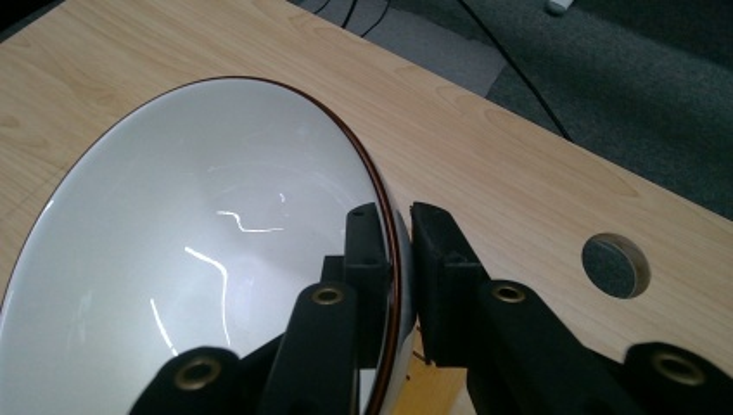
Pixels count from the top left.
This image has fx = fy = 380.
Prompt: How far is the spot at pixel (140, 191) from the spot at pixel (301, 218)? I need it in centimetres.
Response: 7.1 cm

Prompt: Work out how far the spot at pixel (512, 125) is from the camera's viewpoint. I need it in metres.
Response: 0.325 m

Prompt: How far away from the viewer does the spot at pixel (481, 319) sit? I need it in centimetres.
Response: 6.8 cm

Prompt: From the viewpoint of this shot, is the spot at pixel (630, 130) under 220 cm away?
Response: yes

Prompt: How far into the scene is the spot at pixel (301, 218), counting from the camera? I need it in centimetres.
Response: 16.7 cm

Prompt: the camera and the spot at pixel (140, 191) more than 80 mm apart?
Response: yes

